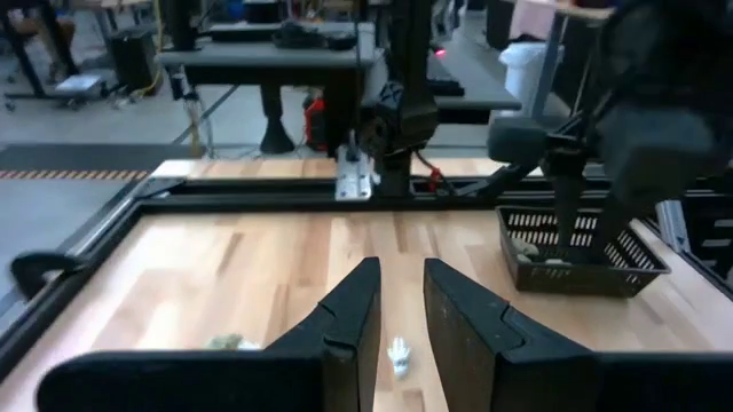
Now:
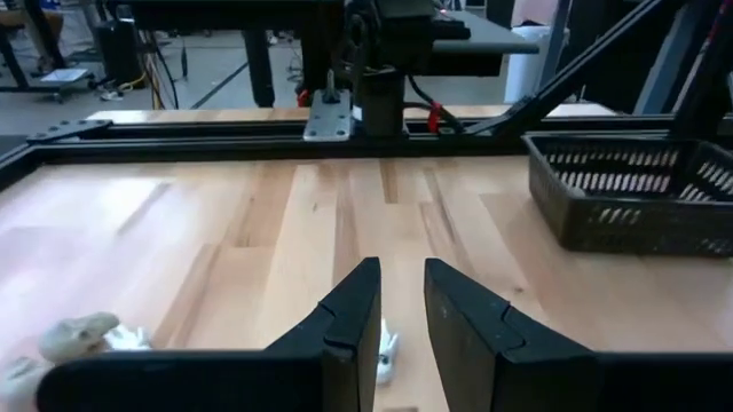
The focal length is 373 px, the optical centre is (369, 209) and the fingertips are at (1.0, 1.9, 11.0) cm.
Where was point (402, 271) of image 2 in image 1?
[412, 306]
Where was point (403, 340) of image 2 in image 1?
[414, 352]
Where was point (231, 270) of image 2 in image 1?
[300, 305]
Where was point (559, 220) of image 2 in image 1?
[514, 271]
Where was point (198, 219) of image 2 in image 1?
[269, 263]
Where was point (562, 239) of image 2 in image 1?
[516, 284]
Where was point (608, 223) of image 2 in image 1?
[546, 275]
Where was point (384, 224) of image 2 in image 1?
[398, 270]
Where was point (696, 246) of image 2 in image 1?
[605, 291]
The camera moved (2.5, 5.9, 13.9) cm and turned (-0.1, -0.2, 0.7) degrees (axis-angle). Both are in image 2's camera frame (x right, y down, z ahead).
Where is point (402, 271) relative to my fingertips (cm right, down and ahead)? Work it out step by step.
In image 1: (412, 306)
Lens distortion: small
Without the rotation = (412, 306) rotated by (0.1, 0.2, -0.7) degrees = (414, 305)
Shift in y = 305 - 271 = 34 px
Pixels from centre = 305 - 209 = 96 px
Depth = (focal length * move down - pixels from centre * move ahead) / shift = (373 * 5.9 - 96 * 13.9) / 34 = (2200.7 - 1334.4) / 34 = 866.3 / 34 = 25.5 cm
Right of the camera = (x - centre x) * depth / focal length = (402 - 369) * 25.5 / 373 = 2.3 cm
Down from the camera = (y - centre y) * depth / focal length = (271 - 209) * 25.5 / 373 = 4.2 cm
From the fingertips = (right, down, depth) - fingertips = (2.3, 4.2, 25.5) - (1.0, 1.9, 11.0) = (1.3, 2.3, 14.5) cm
If I closed now, would that point be between the fingertips? no
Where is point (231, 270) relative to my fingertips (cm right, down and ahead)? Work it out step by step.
In image 1: (300, 305)
Lens distortion: small
Without the rotation = (300, 305) rotated by (0.1, 0.2, -0.7) degrees = (303, 305)
Shift in x = 303 - 231 = 72 px
Pixels from centre = 303 - 369 = -66 px
Depth = (focal length * move right - pixels from centre * move ahead) / shift = (373 * 2.5 - (-66) * 13.9) / 72 = (932.5 - (-917.4)) / 72 = 1849.9 / 72 = 25.7 cm
Right of the camera = (x - centre x) * depth / focal length = (231 - 369) * 25.7 / 373 = -9.5 cm
Down from the camera = (y - centre y) * depth / focal length = (270 - 209) * 25.7 / 373 = 4.2 cm
From the fingertips = (right, down, depth) - fingertips = (-9.5, 4.2, 25.7) - (1.0, 1.9, 11.0) = (-10.5, 2.3, 14.7) cm
If I closed now, would that point be between the fingertips? no
